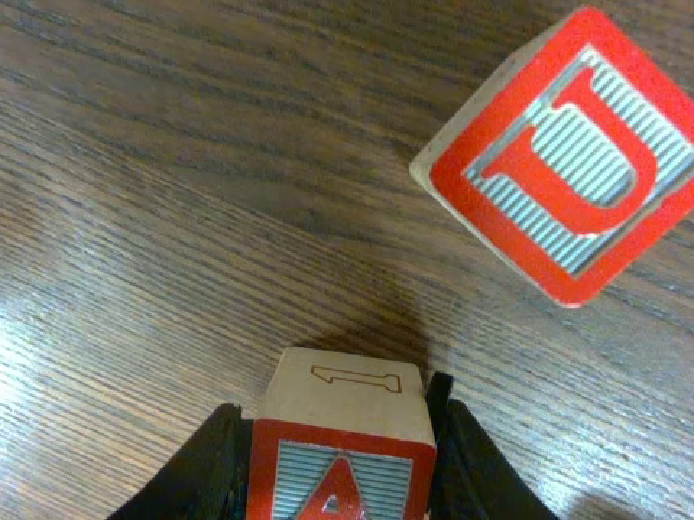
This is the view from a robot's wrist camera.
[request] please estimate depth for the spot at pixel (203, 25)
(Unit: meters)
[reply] Roughly 0.092 meters.
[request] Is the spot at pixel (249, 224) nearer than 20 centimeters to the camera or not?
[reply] Yes.
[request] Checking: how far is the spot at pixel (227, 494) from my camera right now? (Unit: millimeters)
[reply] Roughly 76 millimeters.
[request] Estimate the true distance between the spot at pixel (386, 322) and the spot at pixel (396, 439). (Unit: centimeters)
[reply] Roughly 3.1 centimeters.
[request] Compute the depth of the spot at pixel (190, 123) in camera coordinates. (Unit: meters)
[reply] Roughly 0.096 meters.
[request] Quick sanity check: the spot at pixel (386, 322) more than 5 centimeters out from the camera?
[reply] Yes.
